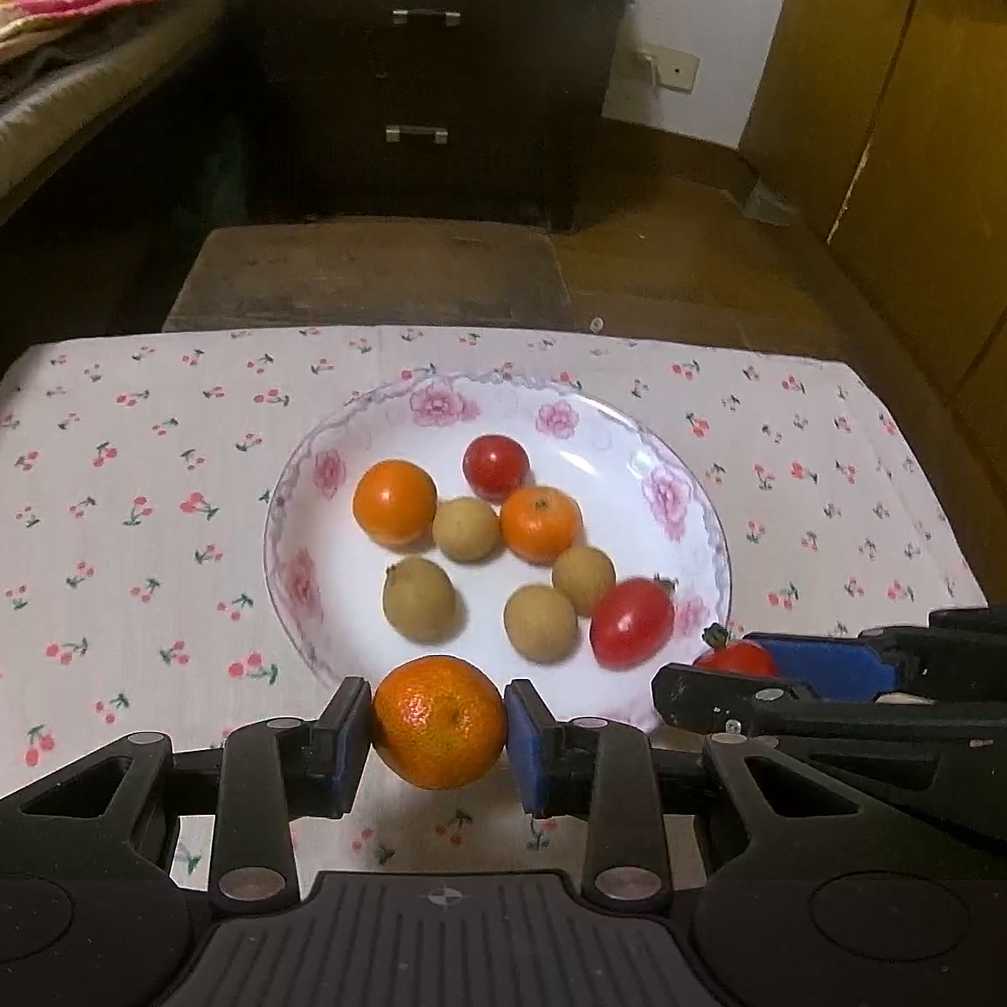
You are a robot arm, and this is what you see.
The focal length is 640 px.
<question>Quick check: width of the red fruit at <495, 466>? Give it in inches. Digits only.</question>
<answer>1</answer>
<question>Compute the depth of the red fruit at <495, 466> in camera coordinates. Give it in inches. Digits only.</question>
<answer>11</answer>
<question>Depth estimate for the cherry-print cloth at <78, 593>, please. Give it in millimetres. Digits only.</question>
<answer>247</answer>
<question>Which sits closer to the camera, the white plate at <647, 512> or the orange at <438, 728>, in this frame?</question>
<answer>orange</answer>
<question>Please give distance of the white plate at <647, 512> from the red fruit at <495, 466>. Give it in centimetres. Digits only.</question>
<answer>7</answer>
